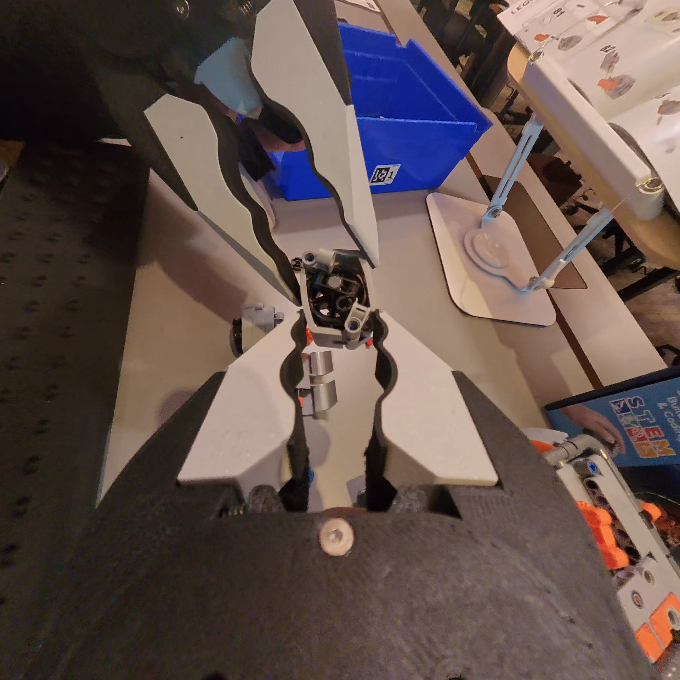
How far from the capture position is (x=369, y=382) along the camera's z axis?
0.273 meters

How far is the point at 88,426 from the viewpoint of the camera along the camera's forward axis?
184 mm

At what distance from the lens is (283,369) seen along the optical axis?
94mm

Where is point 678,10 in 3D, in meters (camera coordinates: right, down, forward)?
(0.290, -0.282, 0.244)

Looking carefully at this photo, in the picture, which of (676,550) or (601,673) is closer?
(601,673)

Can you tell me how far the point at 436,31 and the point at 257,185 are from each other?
2.649 metres

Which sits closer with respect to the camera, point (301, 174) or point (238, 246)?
point (238, 246)

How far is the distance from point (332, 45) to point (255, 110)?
0.050 metres

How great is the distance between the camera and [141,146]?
0.122m

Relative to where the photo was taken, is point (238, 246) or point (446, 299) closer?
point (238, 246)

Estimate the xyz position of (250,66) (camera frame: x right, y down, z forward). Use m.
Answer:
(-0.034, -0.104, 0.108)

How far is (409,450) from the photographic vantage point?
6.8cm

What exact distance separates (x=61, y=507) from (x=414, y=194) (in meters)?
0.499

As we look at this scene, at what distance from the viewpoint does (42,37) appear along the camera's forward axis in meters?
0.205

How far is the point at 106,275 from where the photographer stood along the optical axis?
22.8 cm

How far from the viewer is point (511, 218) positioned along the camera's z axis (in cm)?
47.5

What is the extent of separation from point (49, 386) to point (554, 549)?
261mm

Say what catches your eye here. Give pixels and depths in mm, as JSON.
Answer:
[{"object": "blue bin", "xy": [404, 110], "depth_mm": 475}, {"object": "booklet stand", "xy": [489, 258], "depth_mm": 396}]
